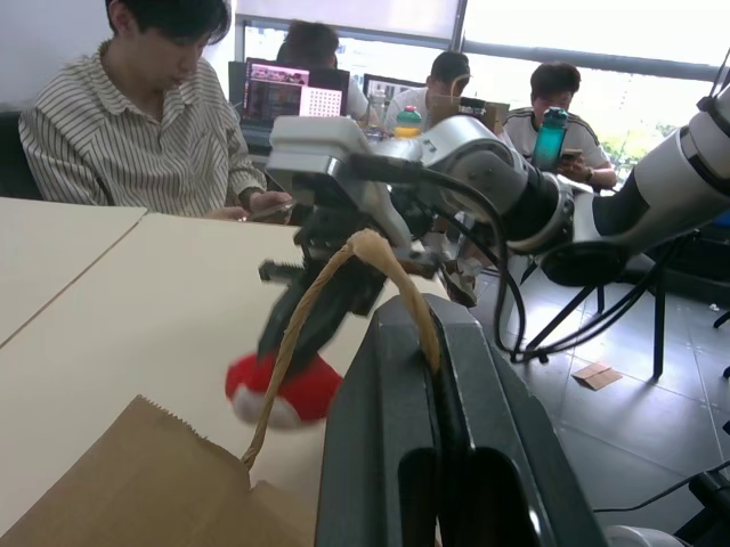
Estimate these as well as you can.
What distance separates the point at (647,209) from the point at (332,321)? Report lengths in inches. Reply in plain English.
10 in or so.
Kindly provide the distance between the striped shirt at (127,127) and the point at (70,279). Report lengths in inches. Reply in plain English.
It comes to 20 in.
how much further is the striped shirt at (127,127) than the point at (294,193) from the cam
Report lengths in inches. Reply in plain English.
Something like 26 in.
